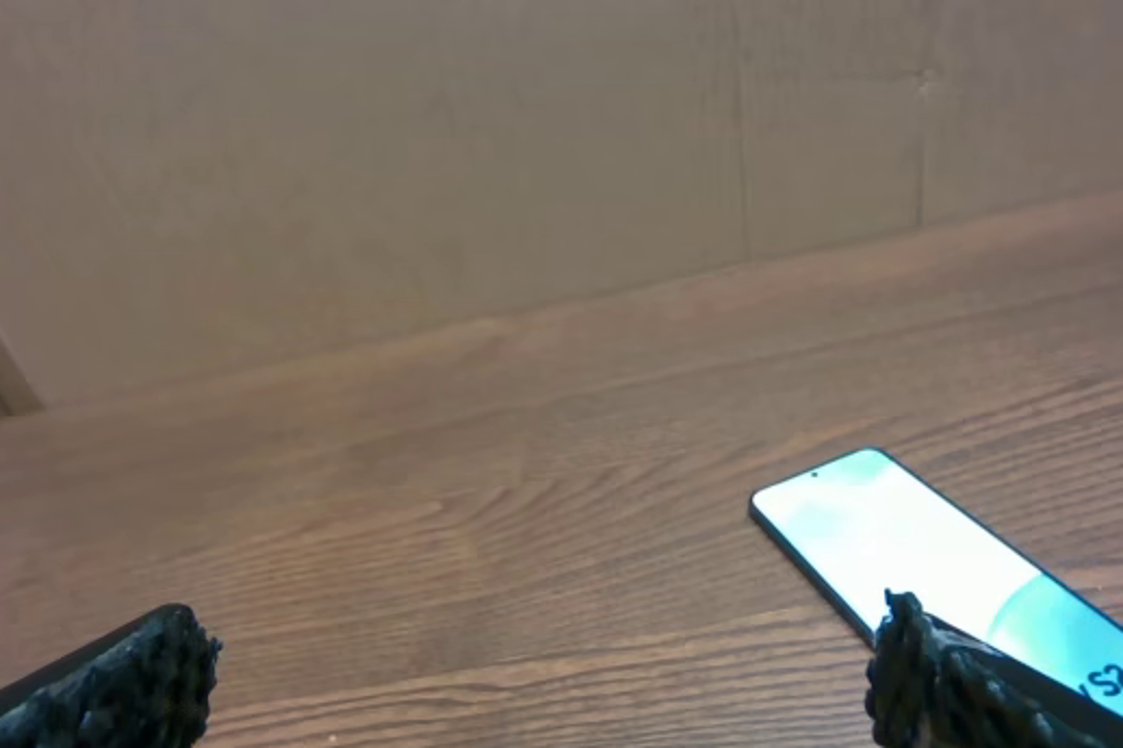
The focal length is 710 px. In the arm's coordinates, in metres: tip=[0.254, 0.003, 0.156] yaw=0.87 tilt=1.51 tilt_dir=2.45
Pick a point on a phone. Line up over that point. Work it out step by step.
Phone: pixel (872, 532)
Going straight down, the gripper lands: below the picture
Error right in the picture ≈ 0.115 m
Error up in the picture ≈ 0.170 m
Picture right, in the arm's axes = (cos(yaw), sin(yaw)) = (cos(0.87), sin(0.87)) = (0.645, 0.764)
Picture up, in the arm's axes = (-sin(yaw), cos(yaw)) = (-0.764, 0.645)
Move = error right * picture right + error up * picture up = 0.115 * (0.645, 0.764) + 0.170 * (-0.764, 0.645) = (-0.056, 0.198) m
Goal = tip + move = (0.254, 0.003) + (-0.056, 0.198) = (0.198, 0.201) m
Distance to move = sqrt((-0.056)^2 + 0.198^2) = 0.206 m
Lined up to begin with (within 0.02 m)? 0.206 >= 0.02, so no
